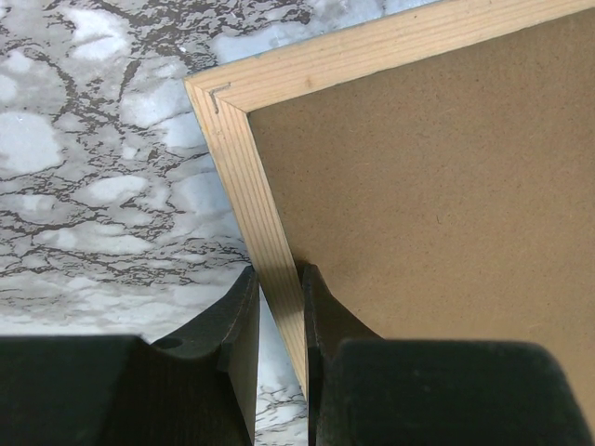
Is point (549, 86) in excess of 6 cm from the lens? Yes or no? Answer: yes
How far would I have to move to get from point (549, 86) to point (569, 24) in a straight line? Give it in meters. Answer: 0.021
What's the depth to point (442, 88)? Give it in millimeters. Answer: 131
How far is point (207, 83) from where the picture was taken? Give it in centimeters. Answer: 11.8
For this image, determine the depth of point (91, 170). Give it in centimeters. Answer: 13.1
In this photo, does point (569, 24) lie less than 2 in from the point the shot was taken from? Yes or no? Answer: no
